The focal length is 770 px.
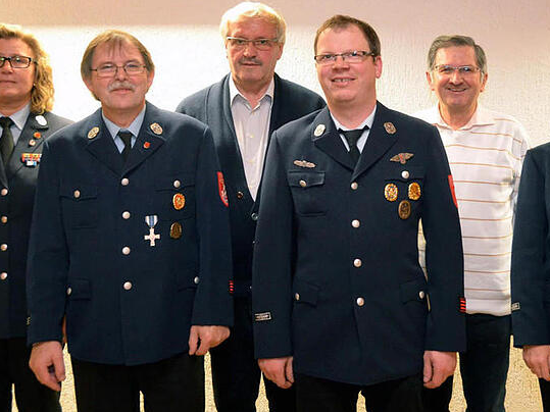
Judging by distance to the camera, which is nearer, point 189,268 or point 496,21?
point 189,268

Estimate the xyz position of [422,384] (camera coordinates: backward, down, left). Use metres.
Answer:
(-2.44, 0.57, -0.47)

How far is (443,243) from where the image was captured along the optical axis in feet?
7.82

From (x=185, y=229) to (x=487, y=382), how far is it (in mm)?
1383

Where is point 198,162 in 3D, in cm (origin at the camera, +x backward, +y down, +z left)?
(-261, -15, 26)

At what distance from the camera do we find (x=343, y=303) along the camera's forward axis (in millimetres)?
2355

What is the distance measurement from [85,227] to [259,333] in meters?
0.67

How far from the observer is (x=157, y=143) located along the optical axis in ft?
8.46

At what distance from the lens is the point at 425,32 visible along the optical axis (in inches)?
160

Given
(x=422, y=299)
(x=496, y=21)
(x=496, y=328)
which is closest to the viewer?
(x=422, y=299)

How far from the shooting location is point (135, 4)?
162 inches

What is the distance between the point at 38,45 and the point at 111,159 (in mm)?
894

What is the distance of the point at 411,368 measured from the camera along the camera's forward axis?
7.67 ft

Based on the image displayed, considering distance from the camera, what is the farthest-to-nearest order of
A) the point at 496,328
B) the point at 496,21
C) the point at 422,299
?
the point at 496,21
the point at 496,328
the point at 422,299

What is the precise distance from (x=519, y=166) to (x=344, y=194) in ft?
3.56

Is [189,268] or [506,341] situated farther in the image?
[506,341]

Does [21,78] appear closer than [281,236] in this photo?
No

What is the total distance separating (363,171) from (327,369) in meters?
0.62

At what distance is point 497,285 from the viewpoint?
298cm

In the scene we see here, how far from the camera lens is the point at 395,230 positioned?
2.36 metres

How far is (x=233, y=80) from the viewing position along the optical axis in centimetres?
305

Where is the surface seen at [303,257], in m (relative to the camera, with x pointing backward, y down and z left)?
(-2.40, 0.16, -0.09)

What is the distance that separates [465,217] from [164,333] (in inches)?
50.3
